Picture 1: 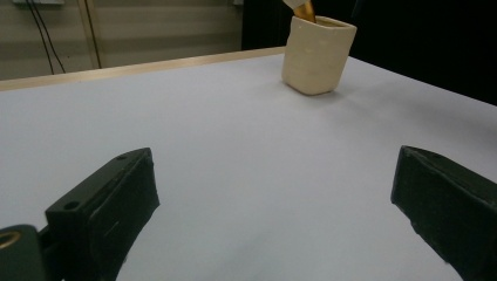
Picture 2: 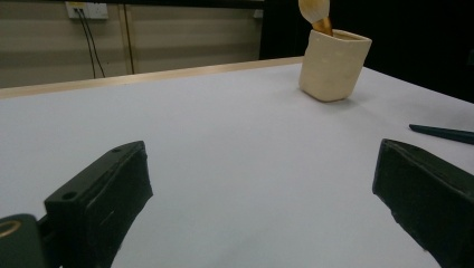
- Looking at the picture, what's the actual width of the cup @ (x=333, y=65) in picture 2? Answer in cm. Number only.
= 9.9
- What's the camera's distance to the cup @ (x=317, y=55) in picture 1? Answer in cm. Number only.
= 37.8
